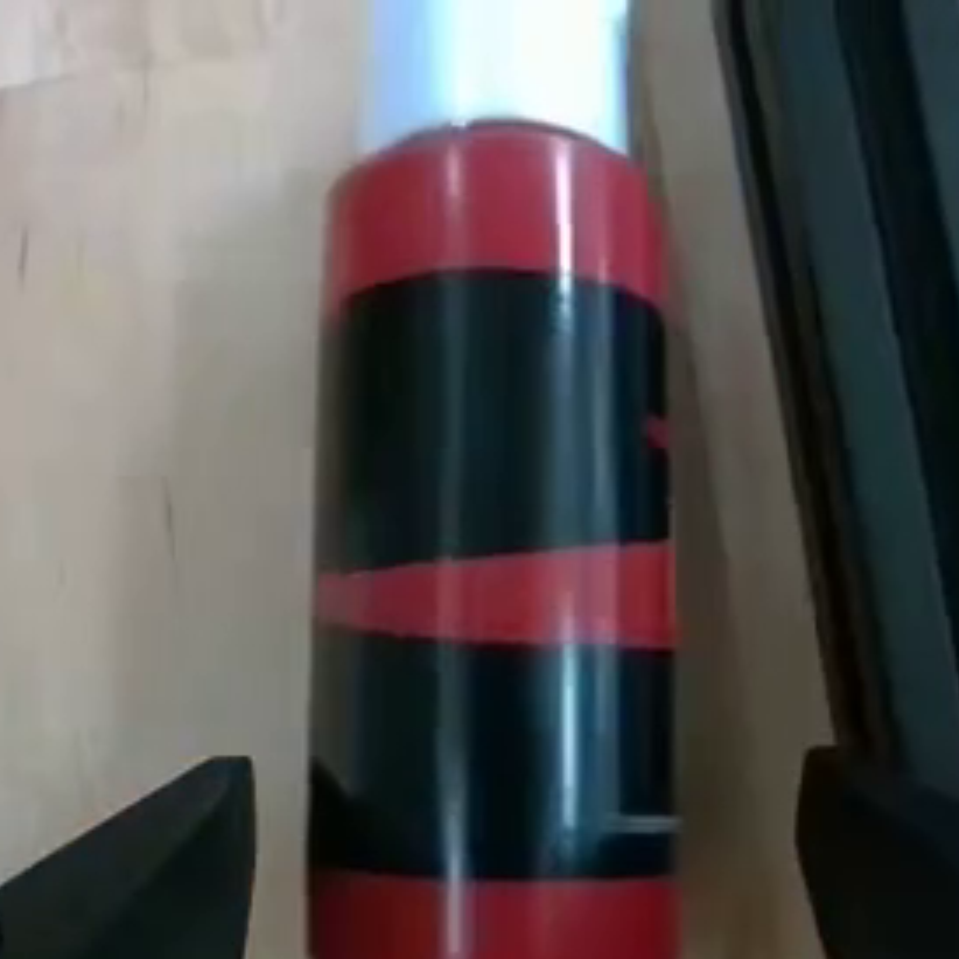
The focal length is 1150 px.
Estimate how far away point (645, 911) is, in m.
0.096
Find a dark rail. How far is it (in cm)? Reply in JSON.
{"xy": [911, 418], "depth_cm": 10.5}
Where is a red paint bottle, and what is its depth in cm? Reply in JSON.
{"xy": [495, 600], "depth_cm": 9.2}
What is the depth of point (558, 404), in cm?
9.4
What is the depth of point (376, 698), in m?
0.094
